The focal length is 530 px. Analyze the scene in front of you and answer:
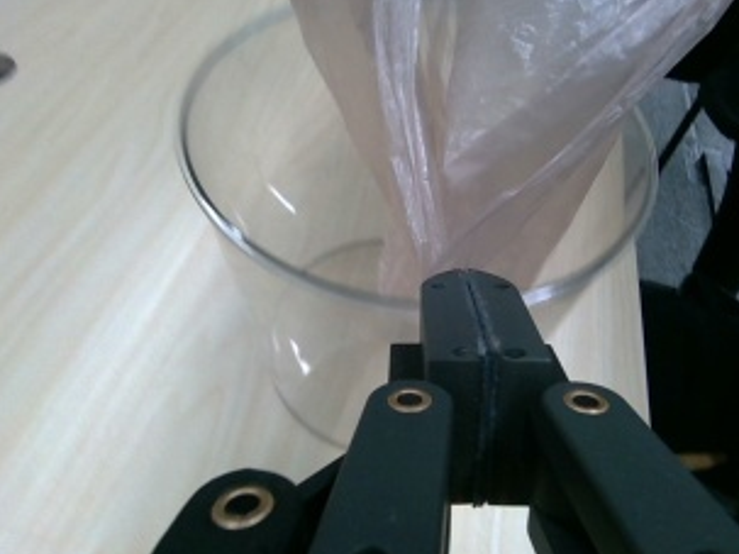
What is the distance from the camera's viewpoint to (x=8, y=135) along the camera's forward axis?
1.307 feet

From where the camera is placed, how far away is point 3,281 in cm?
32.5

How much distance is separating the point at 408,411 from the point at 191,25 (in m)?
0.52

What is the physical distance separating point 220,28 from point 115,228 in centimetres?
24.5

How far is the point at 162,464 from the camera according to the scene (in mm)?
265

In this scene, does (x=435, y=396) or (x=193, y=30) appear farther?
(x=193, y=30)

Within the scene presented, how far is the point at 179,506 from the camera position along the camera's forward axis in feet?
0.83

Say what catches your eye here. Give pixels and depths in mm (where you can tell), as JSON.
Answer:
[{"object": "container", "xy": [267, 230]}, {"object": "bag", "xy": [486, 120], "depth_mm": 171}]

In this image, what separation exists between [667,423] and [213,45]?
1.624 feet

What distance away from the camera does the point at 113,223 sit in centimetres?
35.4

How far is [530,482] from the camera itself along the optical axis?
0.264 ft

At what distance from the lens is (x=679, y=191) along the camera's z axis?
137.3 cm

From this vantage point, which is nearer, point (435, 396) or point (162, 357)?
point (435, 396)

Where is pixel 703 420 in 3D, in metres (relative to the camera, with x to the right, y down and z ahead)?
(0.257, 0.111, 0.384)

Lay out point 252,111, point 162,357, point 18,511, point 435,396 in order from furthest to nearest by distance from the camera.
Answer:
point 162,357
point 18,511
point 252,111
point 435,396

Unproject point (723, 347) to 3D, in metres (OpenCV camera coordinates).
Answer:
(0.297, 0.060, 0.417)

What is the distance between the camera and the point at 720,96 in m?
0.42

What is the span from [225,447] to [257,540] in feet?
0.76
